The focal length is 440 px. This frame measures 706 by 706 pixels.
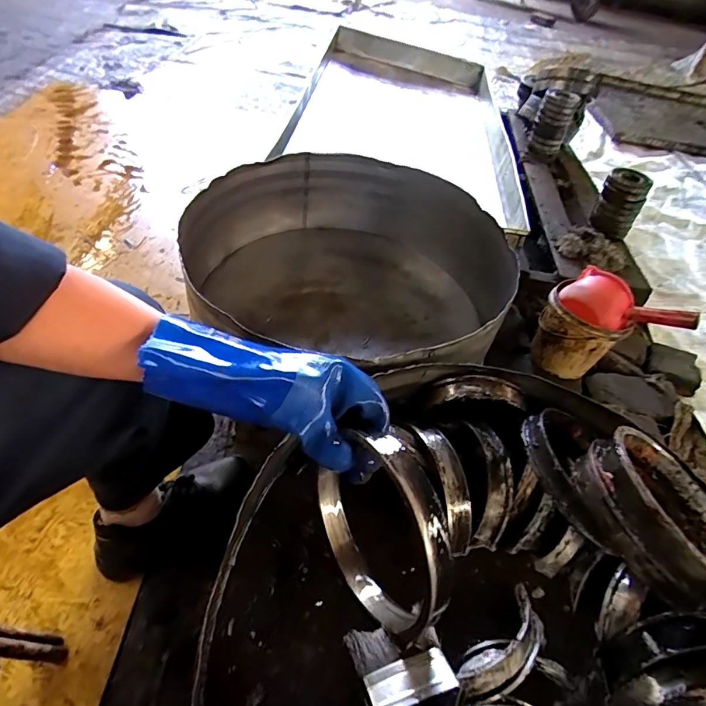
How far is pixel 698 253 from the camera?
1.51 meters

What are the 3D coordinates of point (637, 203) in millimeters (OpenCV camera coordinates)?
(785, -412, 1226)

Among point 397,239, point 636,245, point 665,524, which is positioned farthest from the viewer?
point 636,245

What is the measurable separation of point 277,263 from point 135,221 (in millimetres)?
604

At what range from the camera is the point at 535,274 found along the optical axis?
1225 millimetres

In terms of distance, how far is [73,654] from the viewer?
644 mm

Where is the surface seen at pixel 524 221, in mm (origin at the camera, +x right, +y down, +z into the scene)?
(432, -334, 1123)

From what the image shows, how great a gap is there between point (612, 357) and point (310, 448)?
0.98 m

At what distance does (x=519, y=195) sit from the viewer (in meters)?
1.18

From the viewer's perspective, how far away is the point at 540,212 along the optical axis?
1.42 meters

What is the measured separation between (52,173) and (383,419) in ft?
5.50

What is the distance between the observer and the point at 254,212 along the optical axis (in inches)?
37.70

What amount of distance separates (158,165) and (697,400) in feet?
6.28

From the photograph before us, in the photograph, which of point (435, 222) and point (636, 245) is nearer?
point (435, 222)

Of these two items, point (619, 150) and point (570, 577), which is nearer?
point (570, 577)

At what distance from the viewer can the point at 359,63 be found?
6.760 feet

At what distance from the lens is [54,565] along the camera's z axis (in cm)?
72.2

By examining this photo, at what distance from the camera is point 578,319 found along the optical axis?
3.005ft

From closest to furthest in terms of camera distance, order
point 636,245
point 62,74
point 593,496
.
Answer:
point 593,496 < point 636,245 < point 62,74

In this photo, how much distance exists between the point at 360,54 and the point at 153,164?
1102mm

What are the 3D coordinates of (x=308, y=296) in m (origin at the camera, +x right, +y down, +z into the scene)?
(-0.104, -0.134, 1.043)

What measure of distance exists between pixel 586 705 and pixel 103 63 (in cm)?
265.4

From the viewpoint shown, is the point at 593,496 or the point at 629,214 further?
the point at 629,214
